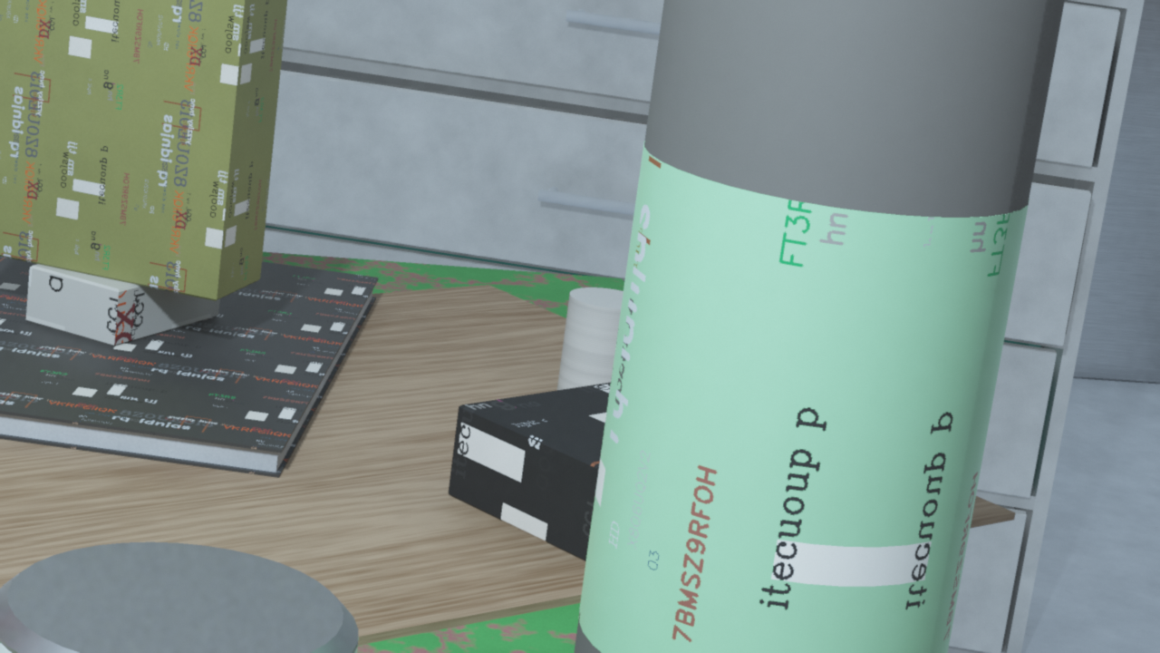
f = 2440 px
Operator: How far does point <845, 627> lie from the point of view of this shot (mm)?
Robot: About 539 mm.
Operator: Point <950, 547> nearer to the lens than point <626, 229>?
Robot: yes
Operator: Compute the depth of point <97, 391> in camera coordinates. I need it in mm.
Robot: Maybe 795 mm.
